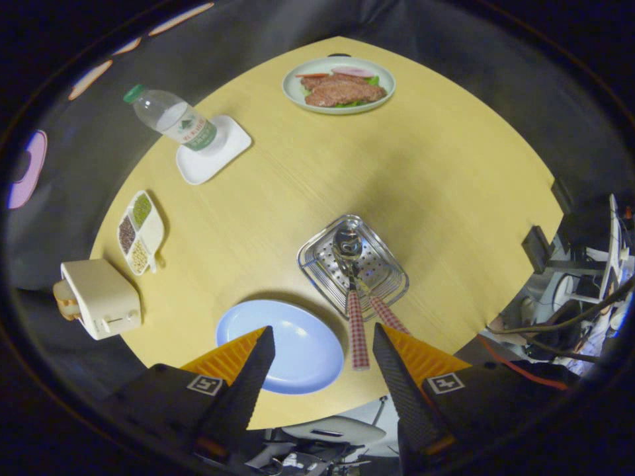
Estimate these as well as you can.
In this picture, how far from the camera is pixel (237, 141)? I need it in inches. 12.9
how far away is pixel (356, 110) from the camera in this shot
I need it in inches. 11.5
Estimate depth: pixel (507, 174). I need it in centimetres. 25.5
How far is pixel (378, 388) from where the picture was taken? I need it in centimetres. 28.7
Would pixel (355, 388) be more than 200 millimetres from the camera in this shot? Yes.
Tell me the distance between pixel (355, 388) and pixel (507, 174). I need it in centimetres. 51.8
